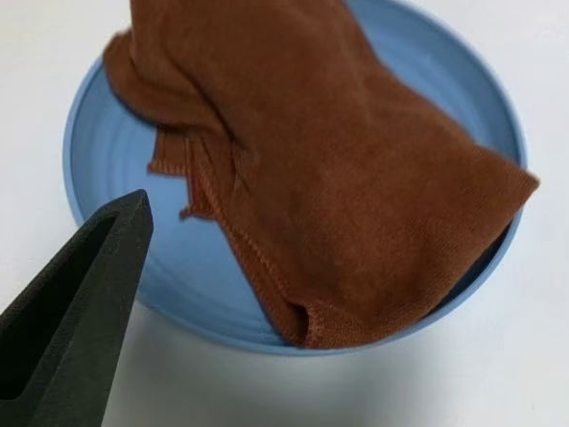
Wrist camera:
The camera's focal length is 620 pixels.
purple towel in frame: False.
d(the blue plate located at (117, 166), the point at (513, 49)): 9 inches.
towel in frame: True.
larger camera distance the point at (496, 169) or the point at (523, 30): The point at (523, 30).
lens-to-point at (494, 87) distance: 11 inches.
